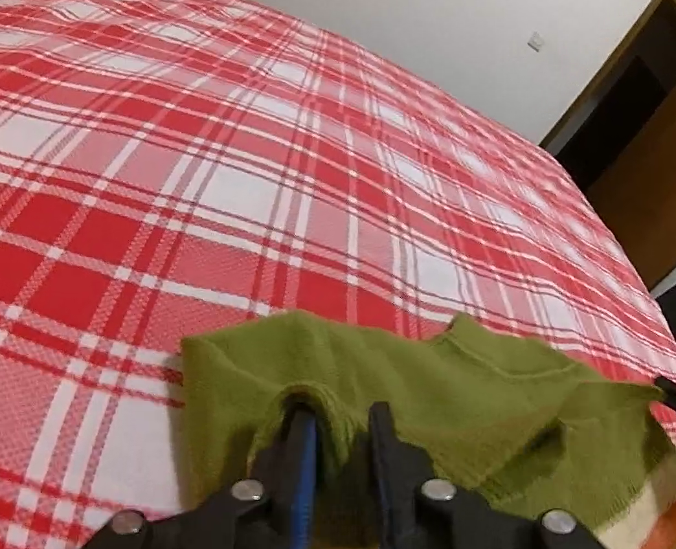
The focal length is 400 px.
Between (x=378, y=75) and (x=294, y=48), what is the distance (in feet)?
0.70

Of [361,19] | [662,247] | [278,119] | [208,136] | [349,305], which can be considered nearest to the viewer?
[349,305]

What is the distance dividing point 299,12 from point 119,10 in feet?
4.08

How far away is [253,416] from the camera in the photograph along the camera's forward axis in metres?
0.13

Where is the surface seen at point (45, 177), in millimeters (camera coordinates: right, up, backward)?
(-164, 59, -173)

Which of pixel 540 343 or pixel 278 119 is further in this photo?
pixel 278 119

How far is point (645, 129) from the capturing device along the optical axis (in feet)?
6.52

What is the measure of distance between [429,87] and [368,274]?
896 mm

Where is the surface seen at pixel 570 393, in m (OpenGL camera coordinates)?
(0.172, -0.084, -0.246)

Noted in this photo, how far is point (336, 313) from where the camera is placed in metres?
0.21

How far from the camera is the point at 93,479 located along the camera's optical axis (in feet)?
0.33

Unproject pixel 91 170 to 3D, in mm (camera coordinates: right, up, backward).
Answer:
(-142, 64, -193)

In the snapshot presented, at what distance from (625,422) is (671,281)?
2252 millimetres

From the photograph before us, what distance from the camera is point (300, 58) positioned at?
544 millimetres

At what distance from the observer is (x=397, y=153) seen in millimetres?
432

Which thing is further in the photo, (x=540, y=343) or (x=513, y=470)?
(x=540, y=343)

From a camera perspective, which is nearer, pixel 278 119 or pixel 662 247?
pixel 278 119

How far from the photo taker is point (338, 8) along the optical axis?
1.42 m

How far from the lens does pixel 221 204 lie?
224mm

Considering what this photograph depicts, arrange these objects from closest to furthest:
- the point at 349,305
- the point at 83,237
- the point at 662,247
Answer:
the point at 83,237
the point at 349,305
the point at 662,247

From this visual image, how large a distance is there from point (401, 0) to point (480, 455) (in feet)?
5.96

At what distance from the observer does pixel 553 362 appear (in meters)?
0.27

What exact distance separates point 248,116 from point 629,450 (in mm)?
415
